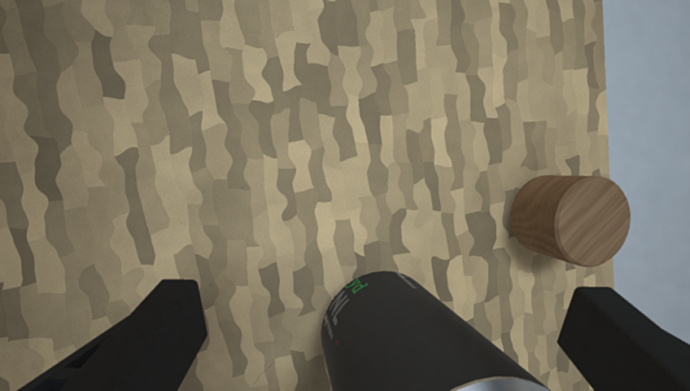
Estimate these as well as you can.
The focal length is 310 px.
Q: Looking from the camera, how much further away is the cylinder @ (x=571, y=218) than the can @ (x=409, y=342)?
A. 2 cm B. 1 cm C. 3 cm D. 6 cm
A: D. 6 cm
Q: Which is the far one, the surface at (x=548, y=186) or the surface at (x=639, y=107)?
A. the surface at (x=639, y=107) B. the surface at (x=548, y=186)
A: A. the surface at (x=639, y=107)
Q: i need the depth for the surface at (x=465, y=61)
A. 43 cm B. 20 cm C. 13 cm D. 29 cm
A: B. 20 cm
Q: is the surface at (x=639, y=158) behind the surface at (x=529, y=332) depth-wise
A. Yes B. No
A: A. Yes
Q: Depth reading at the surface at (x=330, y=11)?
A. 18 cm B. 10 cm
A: A. 18 cm
